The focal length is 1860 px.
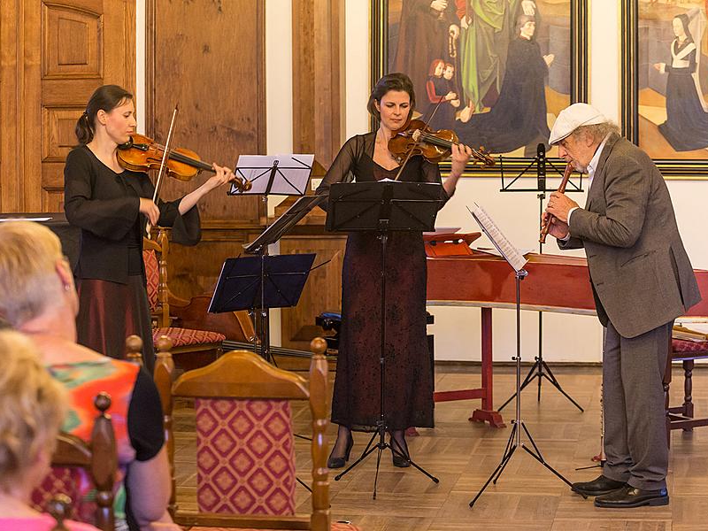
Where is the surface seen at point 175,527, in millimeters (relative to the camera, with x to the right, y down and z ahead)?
(-362, 532, 3771)

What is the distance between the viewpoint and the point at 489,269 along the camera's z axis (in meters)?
10.0

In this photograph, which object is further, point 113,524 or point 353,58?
point 353,58

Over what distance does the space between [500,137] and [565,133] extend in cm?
650

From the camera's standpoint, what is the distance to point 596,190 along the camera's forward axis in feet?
24.9

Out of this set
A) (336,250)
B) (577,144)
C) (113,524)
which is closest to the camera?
(113,524)

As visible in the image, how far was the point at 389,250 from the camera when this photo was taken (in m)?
8.68

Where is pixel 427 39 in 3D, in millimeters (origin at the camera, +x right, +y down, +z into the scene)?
(554, -1715, 14105)

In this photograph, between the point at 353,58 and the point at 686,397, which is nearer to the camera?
the point at 686,397

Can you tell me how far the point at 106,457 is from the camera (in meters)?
3.11

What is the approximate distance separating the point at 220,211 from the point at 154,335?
2.51 m

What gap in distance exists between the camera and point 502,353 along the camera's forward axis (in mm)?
14170

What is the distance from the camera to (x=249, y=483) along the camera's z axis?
435cm

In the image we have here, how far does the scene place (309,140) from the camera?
1303 centimetres

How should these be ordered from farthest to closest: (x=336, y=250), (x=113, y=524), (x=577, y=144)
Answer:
1. (x=336, y=250)
2. (x=577, y=144)
3. (x=113, y=524)

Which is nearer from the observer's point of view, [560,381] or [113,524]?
[113,524]

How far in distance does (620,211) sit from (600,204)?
0.92ft

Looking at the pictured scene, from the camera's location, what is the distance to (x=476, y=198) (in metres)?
14.2

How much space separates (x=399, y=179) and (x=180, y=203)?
4.44 feet

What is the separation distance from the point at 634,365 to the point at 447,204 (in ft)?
22.1

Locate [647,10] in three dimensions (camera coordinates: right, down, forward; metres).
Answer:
(2.19, -1.90, 13.87)

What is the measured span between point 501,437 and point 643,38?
497 centimetres

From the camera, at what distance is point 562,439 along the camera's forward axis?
976 cm
